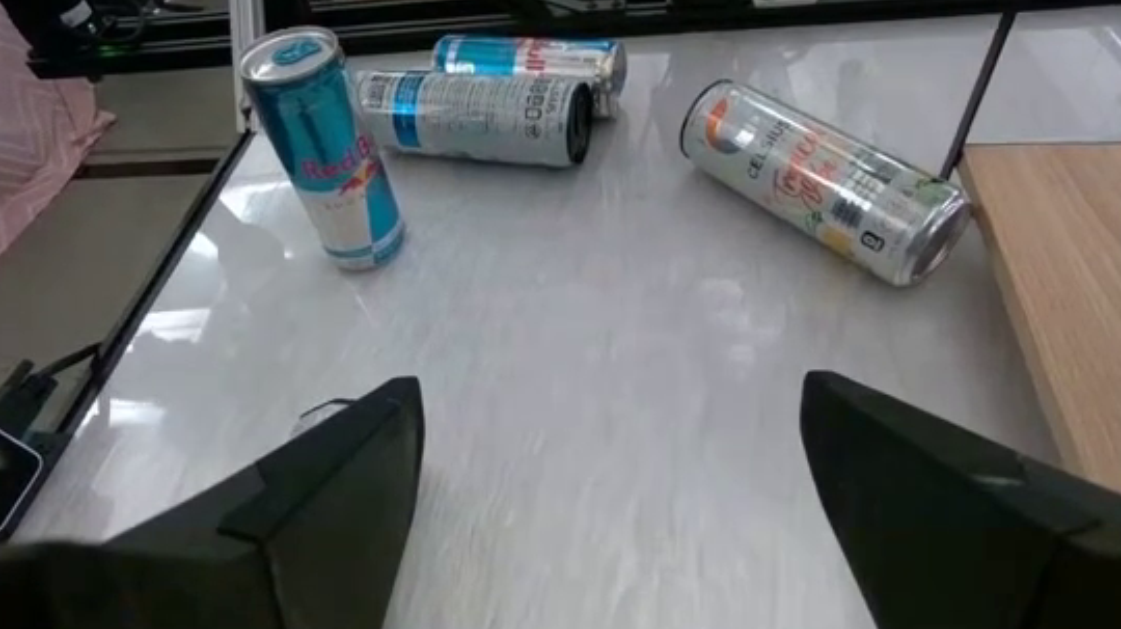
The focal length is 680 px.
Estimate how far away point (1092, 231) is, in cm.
31.0
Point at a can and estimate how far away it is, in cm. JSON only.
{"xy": [293, 73], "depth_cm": 32.5}
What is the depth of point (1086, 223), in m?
0.31
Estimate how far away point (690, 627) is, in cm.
26.5
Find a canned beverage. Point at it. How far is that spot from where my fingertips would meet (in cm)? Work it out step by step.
Where the fingertips would meet: at (612, 412), depth ≈ 10.9 cm
Canned beverage: at (856, 198), depth ≈ 33.9 cm
Forward = object depth - fingertip depth = 33.9 - 10.9 = 23.0 cm
Right of the fingertips ≈ 14.6 cm
Down from the fingertips ≈ -6.9 cm
Distance = √(forward² + right² + down²) = √(23.0² + 14.6² + (-6.9)²) = 28.1 cm
